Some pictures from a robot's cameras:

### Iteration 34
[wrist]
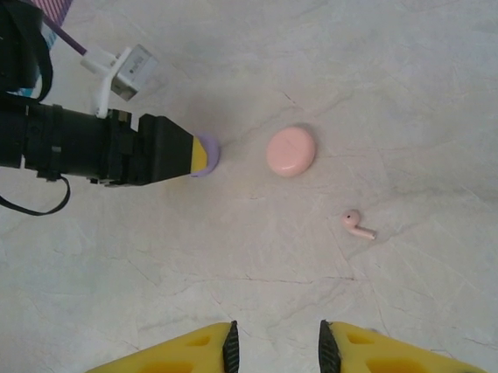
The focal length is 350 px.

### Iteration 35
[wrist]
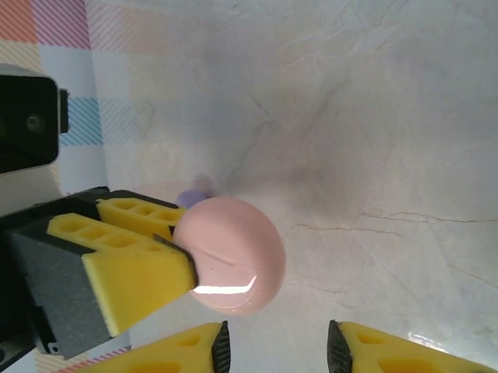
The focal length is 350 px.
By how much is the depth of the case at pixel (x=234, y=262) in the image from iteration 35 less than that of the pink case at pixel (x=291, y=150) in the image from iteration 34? 7.7 inches
